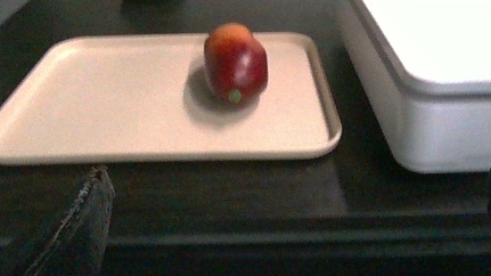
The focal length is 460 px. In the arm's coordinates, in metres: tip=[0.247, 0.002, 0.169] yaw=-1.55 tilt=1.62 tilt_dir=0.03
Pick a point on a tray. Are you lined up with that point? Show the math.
Tray: at (86, 99)
Where the gripper would land if lowered straight down: below the picture
Gap right in the picture ≈ -0.176 m
Gap up in the picture ≈ 0.310 m
Picture right, in the arm's axes = (cos(yaw), sin(yaw)) = (cos(-1.55), sin(-1.55)) = (0.021, -1.000)
Picture up, in the arm's axes = (-sin(yaw), cos(yaw)) = (1.000, 0.021)
Move = gap right · picture right + gap up · picture up = -0.176 · (0.021, -1.000) + 0.310 · (1.000, 0.021) = (0.306, 0.183) m
Goal = tip + move = (0.247, 0.002) + (0.306, 0.183) = (0.553, 0.185) m
Distance to move = √(0.306² + 0.183²) = 0.357 m
Lined up (within 0.02 m)? 0.357 ≥ 0.02, so no
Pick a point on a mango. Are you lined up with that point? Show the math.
Mango: at (237, 66)
Where the gripper would land if lowered straight down: below the picture
Gap right in the picture ≈ -0.026 m
Gap up in the picture ≈ 0.285 m
Picture right, in the arm's axes = (cos(yaw), sin(yaw)) = (cos(-1.55), sin(-1.55)) = (0.021, -1.000)
Picture up, in the arm's axes = (-sin(yaw), cos(yaw)) = (1.000, 0.021)
Move = gap right · picture right + gap up · picture up = -0.026 · (0.021, -1.000) + 0.285 · (1.000, 0.021) = (0.284, 0.032) m
Goal = tip + move = (0.247, 0.002) + (0.284, 0.032) = (0.531, 0.034) m
Distance to move = √(0.284² + 0.032²) = 0.286 m
Lined up (within 0.02 m)? 0.286 ≥ 0.02, so no
